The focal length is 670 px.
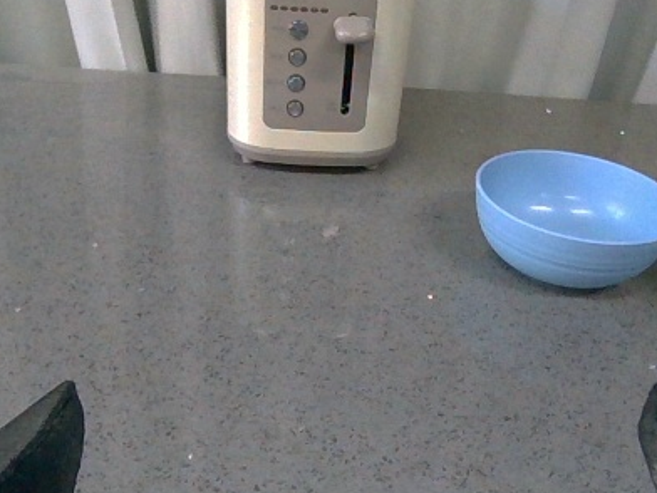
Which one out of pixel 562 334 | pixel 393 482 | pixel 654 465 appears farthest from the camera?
pixel 562 334

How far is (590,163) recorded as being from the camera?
1.686 feet

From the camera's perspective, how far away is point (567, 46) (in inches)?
30.12

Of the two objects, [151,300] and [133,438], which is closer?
[133,438]

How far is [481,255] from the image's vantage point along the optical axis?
19.10 inches

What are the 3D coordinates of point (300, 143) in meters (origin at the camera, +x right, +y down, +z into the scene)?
(-0.024, -0.086, 0.565)

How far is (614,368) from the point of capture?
391mm

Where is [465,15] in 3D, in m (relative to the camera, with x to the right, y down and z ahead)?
(0.152, -0.257, 0.763)

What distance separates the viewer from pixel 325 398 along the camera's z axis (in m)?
0.354

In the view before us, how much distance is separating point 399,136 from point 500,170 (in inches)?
7.47

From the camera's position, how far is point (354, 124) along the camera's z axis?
0.557 metres

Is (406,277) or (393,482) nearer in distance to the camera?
(393,482)

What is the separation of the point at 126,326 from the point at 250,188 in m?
0.200

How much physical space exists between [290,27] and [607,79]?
0.468 metres

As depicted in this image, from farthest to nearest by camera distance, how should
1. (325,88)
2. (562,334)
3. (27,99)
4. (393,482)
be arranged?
(27,99)
(325,88)
(562,334)
(393,482)

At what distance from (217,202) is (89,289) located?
0.473 feet

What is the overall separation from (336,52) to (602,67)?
42.4 cm

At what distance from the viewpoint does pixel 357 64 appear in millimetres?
530

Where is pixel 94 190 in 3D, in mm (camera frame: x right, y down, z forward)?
(-193, -46, 543)

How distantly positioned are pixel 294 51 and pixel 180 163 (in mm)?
150

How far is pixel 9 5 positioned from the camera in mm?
780

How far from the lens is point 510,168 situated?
508mm

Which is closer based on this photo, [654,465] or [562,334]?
[654,465]
